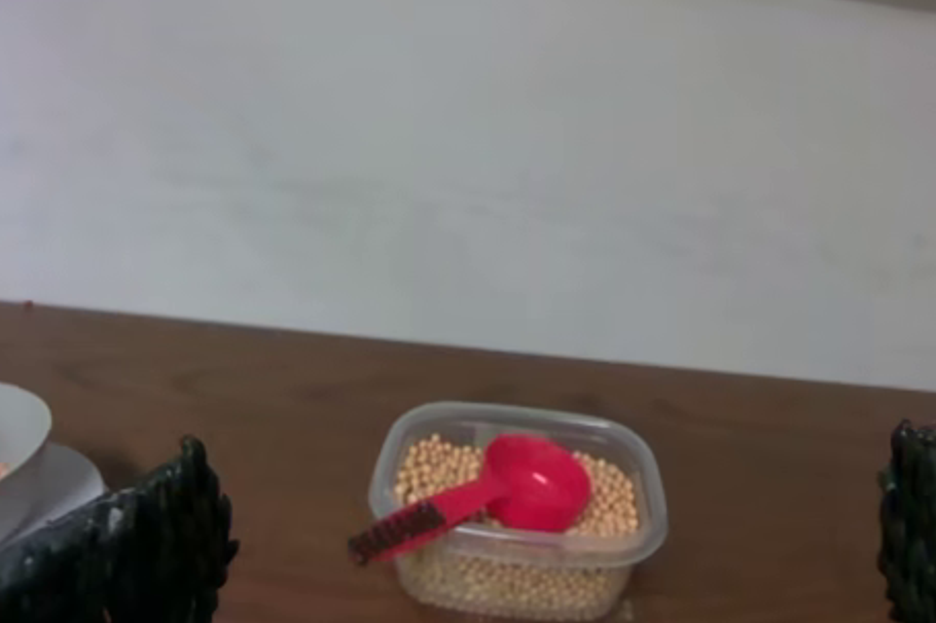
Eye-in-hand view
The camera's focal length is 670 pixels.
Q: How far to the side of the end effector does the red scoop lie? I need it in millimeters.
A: Left 4 mm
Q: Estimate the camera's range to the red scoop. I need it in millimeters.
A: 381 mm
